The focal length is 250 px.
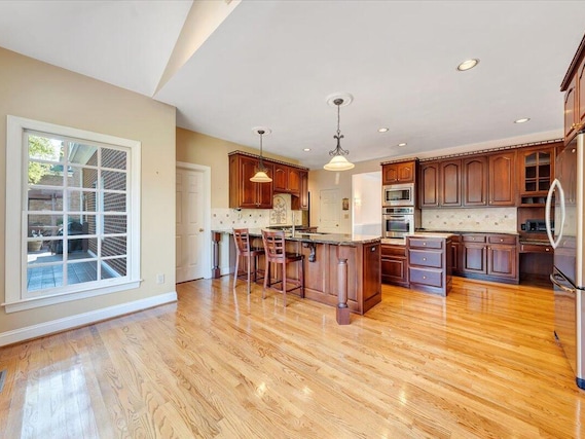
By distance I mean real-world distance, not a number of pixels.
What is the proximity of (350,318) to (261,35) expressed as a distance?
2.80 m

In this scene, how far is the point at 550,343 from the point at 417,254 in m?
1.68

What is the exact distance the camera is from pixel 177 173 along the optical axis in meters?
4.27

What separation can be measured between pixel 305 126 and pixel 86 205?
124 inches

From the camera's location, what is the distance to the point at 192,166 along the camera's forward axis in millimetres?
4355

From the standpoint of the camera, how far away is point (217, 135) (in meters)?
4.59

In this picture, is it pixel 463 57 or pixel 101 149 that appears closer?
pixel 463 57

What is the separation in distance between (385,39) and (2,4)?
311 centimetres

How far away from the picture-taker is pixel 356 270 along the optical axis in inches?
115

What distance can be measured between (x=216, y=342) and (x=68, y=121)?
272cm

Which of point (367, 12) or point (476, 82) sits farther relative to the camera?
point (476, 82)

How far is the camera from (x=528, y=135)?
4.37 meters

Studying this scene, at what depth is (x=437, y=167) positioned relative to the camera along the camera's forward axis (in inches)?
196

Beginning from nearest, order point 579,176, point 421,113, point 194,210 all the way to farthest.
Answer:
point 579,176 → point 421,113 → point 194,210

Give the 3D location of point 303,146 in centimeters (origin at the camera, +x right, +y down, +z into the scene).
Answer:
(24, -155, 525)

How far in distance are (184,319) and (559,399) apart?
10.4ft

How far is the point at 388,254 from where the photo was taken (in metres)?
4.15

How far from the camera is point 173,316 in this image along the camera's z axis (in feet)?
9.51

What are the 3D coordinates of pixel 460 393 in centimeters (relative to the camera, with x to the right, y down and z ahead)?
(111, 115, 164)

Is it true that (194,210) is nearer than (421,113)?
No

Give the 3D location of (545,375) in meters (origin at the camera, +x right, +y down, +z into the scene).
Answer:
(1.85, 1.14, 1.81)

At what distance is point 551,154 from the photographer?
4.00 m

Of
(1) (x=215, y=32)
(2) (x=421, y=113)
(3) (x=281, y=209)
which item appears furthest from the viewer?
(3) (x=281, y=209)
